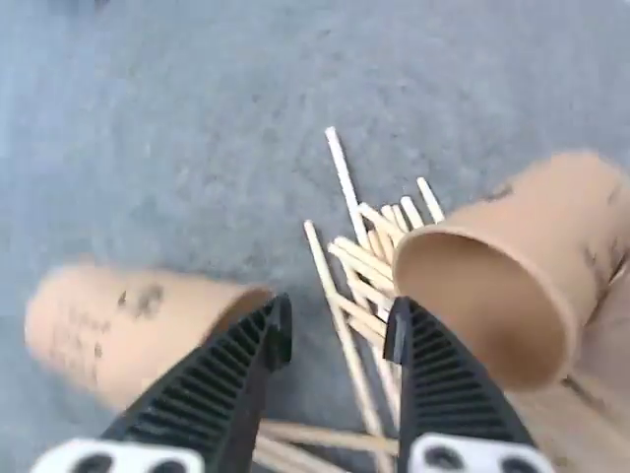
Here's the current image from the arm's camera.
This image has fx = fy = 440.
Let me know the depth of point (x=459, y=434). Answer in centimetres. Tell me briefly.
The distance from the camera to point (x=459, y=434) is 8.0 centimetres.

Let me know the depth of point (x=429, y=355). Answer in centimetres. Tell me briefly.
The distance from the camera to point (x=429, y=355) is 10.3 centimetres.

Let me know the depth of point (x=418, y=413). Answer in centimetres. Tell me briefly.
The distance from the camera to point (x=418, y=413) is 8.5 centimetres.

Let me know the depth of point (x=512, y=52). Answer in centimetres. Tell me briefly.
The distance from the camera to point (x=512, y=52) is 27.5 centimetres.

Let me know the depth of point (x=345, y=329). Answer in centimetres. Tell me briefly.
The distance from the camera to point (x=345, y=329) is 21.7 centimetres.

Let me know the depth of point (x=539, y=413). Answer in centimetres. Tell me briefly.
The distance from the camera to point (x=539, y=413) is 19.5 centimetres.

